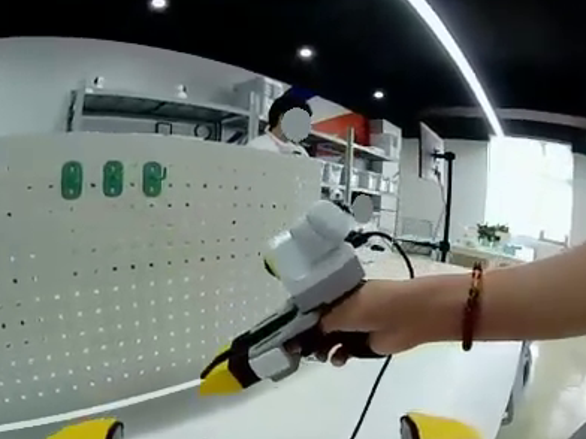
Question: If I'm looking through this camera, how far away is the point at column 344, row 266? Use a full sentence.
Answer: The point at column 344, row 266 is at a depth of 244 mm.

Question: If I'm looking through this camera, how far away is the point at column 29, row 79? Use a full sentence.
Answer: The point at column 29, row 79 is at a depth of 1768 mm.

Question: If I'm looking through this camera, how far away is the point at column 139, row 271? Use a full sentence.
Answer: The point at column 139, row 271 is at a depth of 363 mm.

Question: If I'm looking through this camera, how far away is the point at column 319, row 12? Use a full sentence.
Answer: The point at column 319, row 12 is at a depth of 2706 mm.

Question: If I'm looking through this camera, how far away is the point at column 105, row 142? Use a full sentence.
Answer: The point at column 105, row 142 is at a depth of 319 mm.

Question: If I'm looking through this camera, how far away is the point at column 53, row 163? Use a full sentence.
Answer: The point at column 53, row 163 is at a depth of 276 mm.

